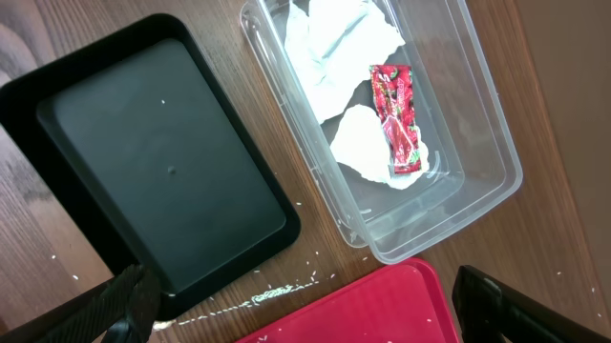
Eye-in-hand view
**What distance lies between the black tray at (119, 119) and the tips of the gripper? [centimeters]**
31.9 cm

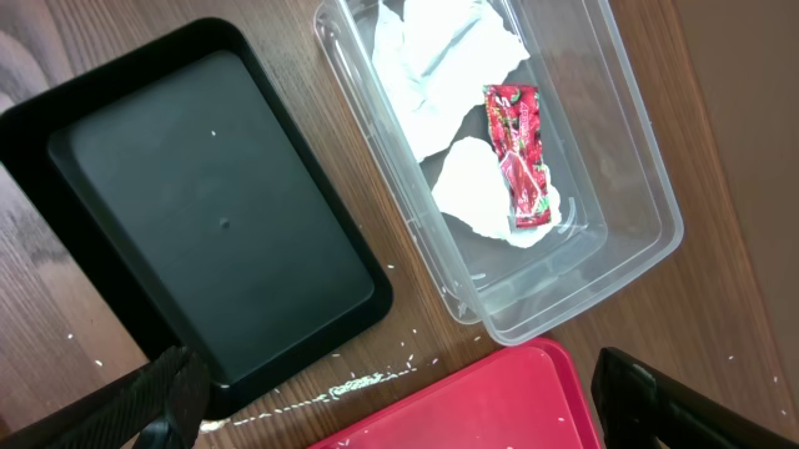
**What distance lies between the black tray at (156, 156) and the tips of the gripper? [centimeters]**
31.9 cm

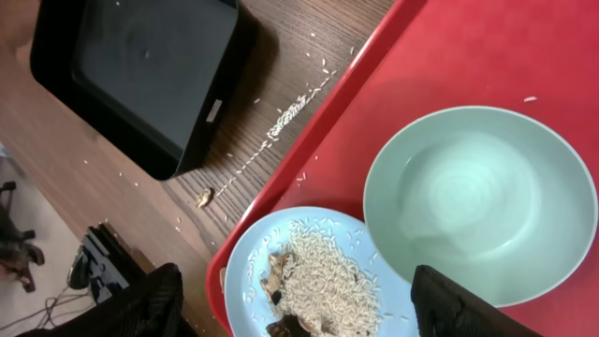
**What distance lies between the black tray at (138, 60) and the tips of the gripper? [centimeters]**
34.5 cm

